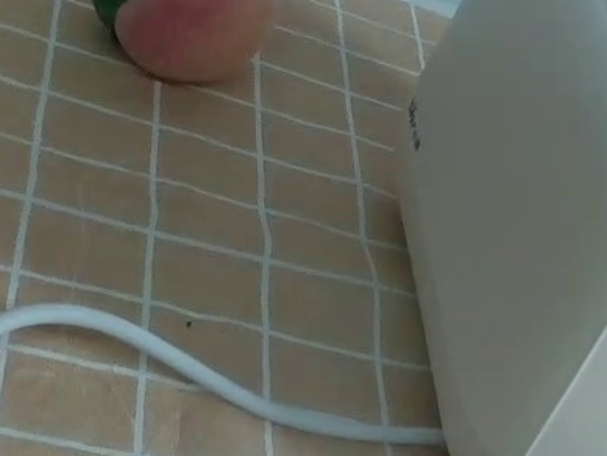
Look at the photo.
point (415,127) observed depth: 24 inches.
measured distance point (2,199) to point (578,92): 9 inches.
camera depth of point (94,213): 22 inches.
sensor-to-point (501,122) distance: 21 inches.
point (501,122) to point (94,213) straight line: 6 inches.
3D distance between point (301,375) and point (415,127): 6 inches.
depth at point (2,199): 21 inches.
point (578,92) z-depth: 19 inches.
